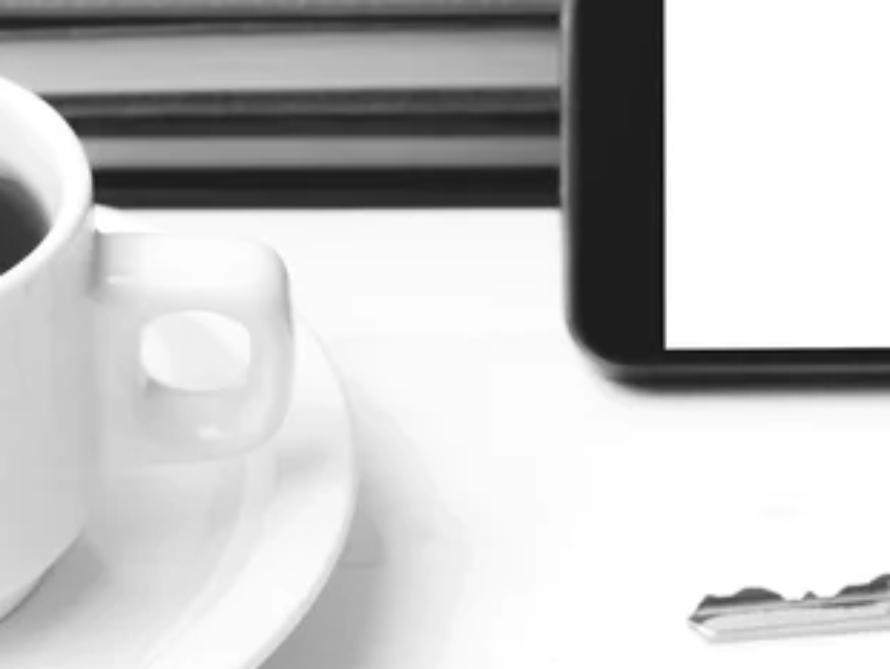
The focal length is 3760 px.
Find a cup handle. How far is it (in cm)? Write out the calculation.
Pixel: (202, 288)
Edge pixels: (159, 236), (231, 455)
Size in the image = √((231 - 159)² + (455 - 236)²) = 231 px
Actual size ≈ 2.7 cm
Distance = focal length × actual size / size in the image = 3760 × 2.7 / 231 = 43.9 cm
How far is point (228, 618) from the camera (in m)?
0.449
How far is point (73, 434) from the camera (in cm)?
44.8
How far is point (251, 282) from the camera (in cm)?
44.2
